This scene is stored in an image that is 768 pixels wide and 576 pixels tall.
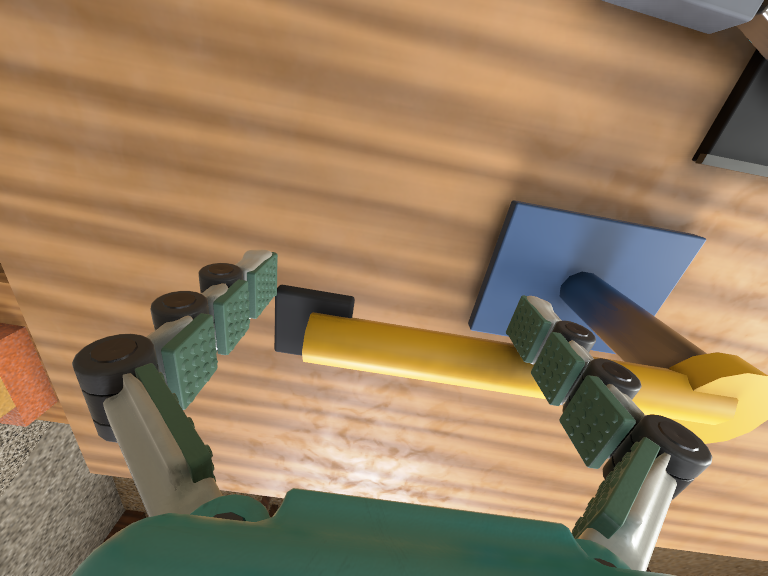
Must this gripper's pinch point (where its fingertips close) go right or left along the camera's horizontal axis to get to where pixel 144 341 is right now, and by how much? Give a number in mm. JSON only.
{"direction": "left", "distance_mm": 67}

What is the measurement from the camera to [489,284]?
0.287 metres

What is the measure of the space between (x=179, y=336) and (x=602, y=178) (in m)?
0.319

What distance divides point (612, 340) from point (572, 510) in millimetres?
431

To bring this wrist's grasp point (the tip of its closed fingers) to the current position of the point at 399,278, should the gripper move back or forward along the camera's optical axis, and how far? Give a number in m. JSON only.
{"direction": "forward", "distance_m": 0.161}

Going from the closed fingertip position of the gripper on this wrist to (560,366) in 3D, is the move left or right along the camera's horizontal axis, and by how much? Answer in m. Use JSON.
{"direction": "right", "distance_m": 0.058}

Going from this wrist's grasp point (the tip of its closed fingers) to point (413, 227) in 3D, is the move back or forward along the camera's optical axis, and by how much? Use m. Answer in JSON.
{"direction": "forward", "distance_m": 0.137}

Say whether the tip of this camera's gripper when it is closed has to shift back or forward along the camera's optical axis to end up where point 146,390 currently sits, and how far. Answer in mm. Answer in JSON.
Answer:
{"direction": "back", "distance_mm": 83}

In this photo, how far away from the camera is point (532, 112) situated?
242mm

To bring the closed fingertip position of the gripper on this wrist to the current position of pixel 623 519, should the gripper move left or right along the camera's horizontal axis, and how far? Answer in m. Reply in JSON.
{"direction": "right", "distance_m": 0.040}

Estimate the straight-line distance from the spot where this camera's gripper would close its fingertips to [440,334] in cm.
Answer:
3.1

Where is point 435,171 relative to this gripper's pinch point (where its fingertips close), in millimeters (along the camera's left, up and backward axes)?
(-38, 103, -114)

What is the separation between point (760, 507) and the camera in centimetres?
46.6

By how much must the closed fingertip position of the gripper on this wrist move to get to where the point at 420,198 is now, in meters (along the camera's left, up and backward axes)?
(-0.026, 0.083, -0.125)

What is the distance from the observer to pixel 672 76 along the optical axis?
0.229 meters

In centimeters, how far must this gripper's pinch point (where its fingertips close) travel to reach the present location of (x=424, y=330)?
2.6

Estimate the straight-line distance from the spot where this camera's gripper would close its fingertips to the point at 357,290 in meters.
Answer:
0.172

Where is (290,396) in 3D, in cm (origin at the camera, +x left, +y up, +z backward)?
(11.8, -13.8, -38.9)

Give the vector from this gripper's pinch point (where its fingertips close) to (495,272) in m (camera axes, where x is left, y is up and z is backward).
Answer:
(-0.096, 0.017, -0.132)

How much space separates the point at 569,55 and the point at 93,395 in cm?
32.1
